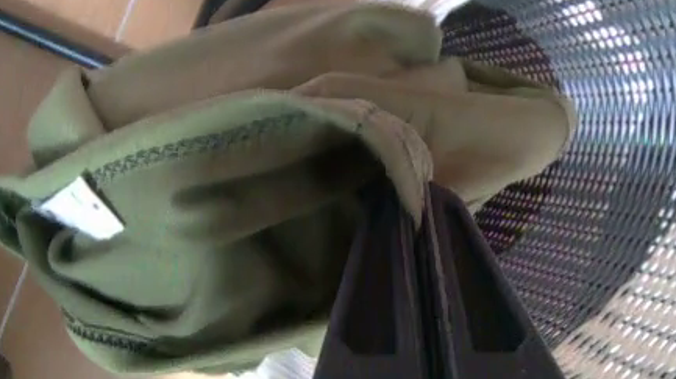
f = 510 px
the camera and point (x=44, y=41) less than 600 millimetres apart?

Yes.

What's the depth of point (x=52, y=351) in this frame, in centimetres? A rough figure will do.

Approx. 54 centimetres.

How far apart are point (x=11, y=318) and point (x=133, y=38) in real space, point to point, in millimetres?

Approx. 303 millimetres.

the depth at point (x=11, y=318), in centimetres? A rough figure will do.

Approx. 52 centimetres.

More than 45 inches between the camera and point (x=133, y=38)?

No.

